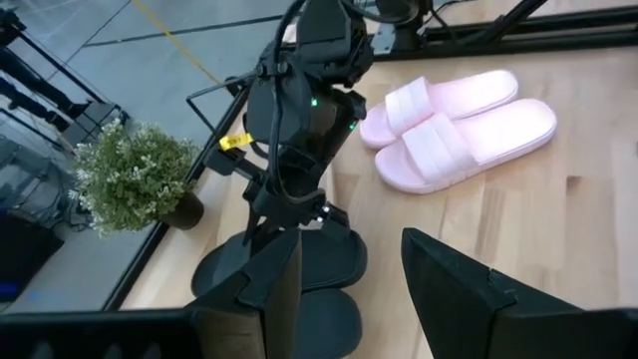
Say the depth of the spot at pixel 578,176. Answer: approximately 41.5 centimetres
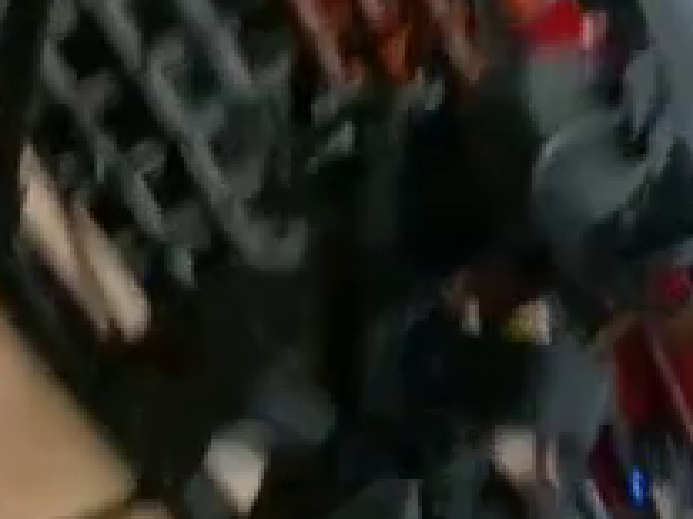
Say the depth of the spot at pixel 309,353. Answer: approximately 40.4 centimetres
